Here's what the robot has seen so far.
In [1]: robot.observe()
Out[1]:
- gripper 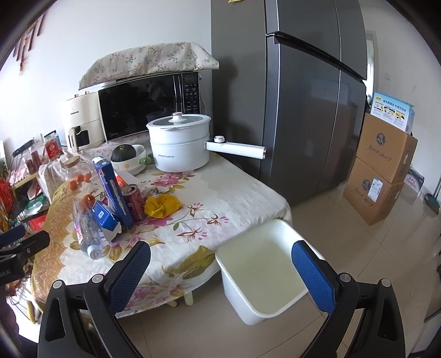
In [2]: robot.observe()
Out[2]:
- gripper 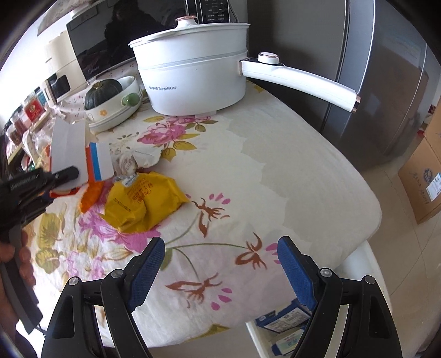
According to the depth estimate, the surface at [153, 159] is 21.1 cm from the camera.
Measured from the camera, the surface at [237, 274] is 15.3 cm away.
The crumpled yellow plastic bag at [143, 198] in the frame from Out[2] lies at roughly 18.8 cm from the camera.
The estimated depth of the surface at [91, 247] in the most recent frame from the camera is 17.5 cm.
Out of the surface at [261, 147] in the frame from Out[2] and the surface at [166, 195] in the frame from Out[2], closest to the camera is the surface at [166, 195] in the frame from Out[2].
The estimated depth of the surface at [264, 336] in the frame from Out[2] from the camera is 26.8 cm.
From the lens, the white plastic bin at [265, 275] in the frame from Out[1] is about 46.8 cm away.
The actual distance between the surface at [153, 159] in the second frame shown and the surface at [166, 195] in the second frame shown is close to 6.0 cm.
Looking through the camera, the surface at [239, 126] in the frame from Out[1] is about 76.6 cm away.
